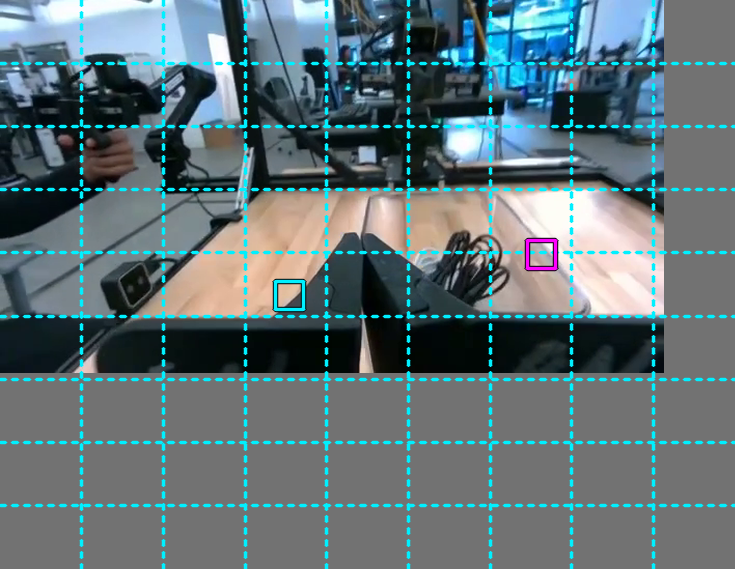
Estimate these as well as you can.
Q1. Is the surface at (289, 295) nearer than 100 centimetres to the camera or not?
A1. Yes

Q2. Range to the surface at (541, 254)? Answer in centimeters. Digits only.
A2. 45.1

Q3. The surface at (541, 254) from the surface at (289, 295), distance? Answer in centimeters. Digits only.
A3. 34.2

